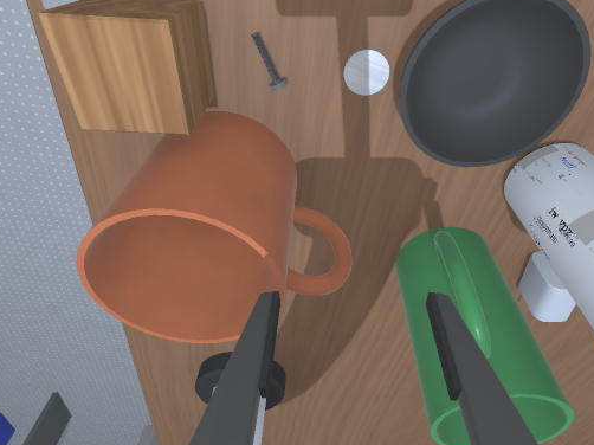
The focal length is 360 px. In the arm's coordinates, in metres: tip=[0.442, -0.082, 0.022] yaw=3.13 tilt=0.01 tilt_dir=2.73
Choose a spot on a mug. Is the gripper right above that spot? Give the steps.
Mug: pixel (198, 258)
Spot straight below the gripper: (341, 146)
Error right in the picture: about -0.089 m
Error up in the picture: about -0.058 m
Picture right, in the arm's axes = (cos(yaw), sin(yaw)) = (cos(3.13), sin(3.13)) = (-1.000, 0.012)
Picture up, in the arm's axes = (-sin(yaw), cos(yaw)) = (-0.012, -1.000)
Move = error right * picture right + error up * picture up = -0.089 * (-1.000, 0.012) + (-0.058) * (-0.012, -1.000) = (0.090, 0.057) m
Target = tip + move = (0.442, -0.082) + (0.090, 0.057) = (0.532, -0.025) m
Distance to move = sqrt(0.090^2 + 0.057^2) = 0.107 m
Lined up (within 0.02 m)? 0.107 >= 0.02, so no
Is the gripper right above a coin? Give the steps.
Coin: pixel (366, 71)
Spot straight below the gripper: (341, 146)
Error right in the picture: about 0.012 m
Error up in the picture: about 0.046 m
Picture right, in the arm's axes = (cos(yaw), sin(yaw)) = (cos(3.13), sin(3.13)) = (-1.000, 0.012)
Picture up, in the arm's axes = (-sin(yaw), cos(yaw)) = (-0.012, -1.000)
Move = error right * picture right + error up * picture up = 0.012 * (-1.000, 0.012) + 0.046 * (-0.012, -1.000) = (-0.013, -0.046) m
Target = tip + move = (0.442, -0.082) + (-0.013, -0.046) = (0.429, -0.128) m
Distance to move = sqrt((-0.013)^2 + (-0.046)^2) = 0.048 m
Lined up (within 0.02 m)? 0.048 >= 0.02, so no
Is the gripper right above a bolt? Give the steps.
Bolt: pixel (269, 64)
Spot straight below the gripper: (341, 146)
Error right in the picture: about -0.038 m
Error up in the picture: about 0.052 m
Picture right, in the arm's axes = (cos(yaw), sin(yaw)) = (cos(3.13), sin(3.13)) = (-1.000, 0.012)
Picture up, in the arm's axes = (-sin(yaw), cos(yaw)) = (-0.012, -1.000)
Move = error right * picture right + error up * picture up = -0.038 * (-1.000, 0.012) + 0.052 * (-0.012, -1.000) = (0.037, -0.052) m
Target = tip + move = (0.442, -0.082) + (0.037, -0.052) = (0.479, -0.134) m
Distance to move = sqrt(0.037^2 + (-0.052)^2) = 0.064 m
Lined up (within 0.02 m)? 0.064 >= 0.02, so no
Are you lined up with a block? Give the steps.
Block: pixel (133, 62)
Spot straight below the gripper: (341, 146)
Error right in the picture: about -0.085 m
Error up in the picture: about 0.065 m
Picture right, in the arm's axes = (cos(yaw), sin(yaw)) = (cos(3.13), sin(3.13)) = (-1.000, 0.012)
Picture up, in the arm's axes = (-sin(yaw), cos(yaw)) = (-0.012, -1.000)
Move = error right * picture right + error up * picture up = -0.085 * (-1.000, 0.012) + 0.065 * (-0.012, -1.000) = (0.084, -0.066) m
Target = tip + move = (0.442, -0.082) + (0.084, -0.066) = (0.526, -0.148) m
Distance to move = sqrt(0.084^2 + (-0.066)^2) = 0.107 m
Lined up (within 0.02 m)? 0.107 >= 0.02, so no
